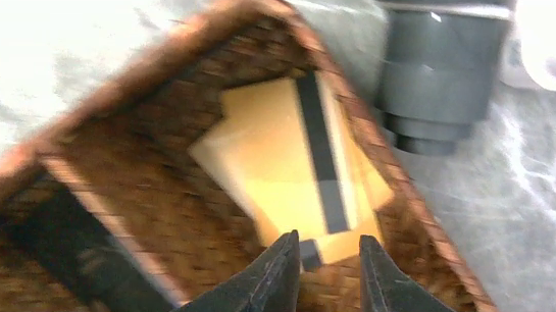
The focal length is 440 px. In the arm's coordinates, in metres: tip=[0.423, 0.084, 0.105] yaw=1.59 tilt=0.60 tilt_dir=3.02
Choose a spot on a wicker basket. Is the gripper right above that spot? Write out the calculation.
Wicker basket: at (108, 154)
Going straight down, the gripper lands at: (318, 180)
Gap right in the picture ≈ -0.086 m
Gap up in the picture ≈ 0.025 m
Picture right, in the arm's axes = (cos(yaw), sin(yaw)) = (cos(1.59), sin(1.59)) = (-0.019, 1.000)
Picture up, in the arm's axes = (-sin(yaw), cos(yaw)) = (-1.000, -0.019)
Move = gap right · picture right + gap up · picture up = -0.086 · (-0.019, 1.000) + 0.025 · (-1.000, -0.019) = (-0.023, -0.086) m
Goal = tip + move = (0.423, 0.084) + (-0.023, -0.086) = (0.400, -0.002) m
Distance to move = √((-0.023)² + (-0.086)²) = 0.089 m
Lined up (within 0.02 m)? 0.089 ≥ 0.02, so no
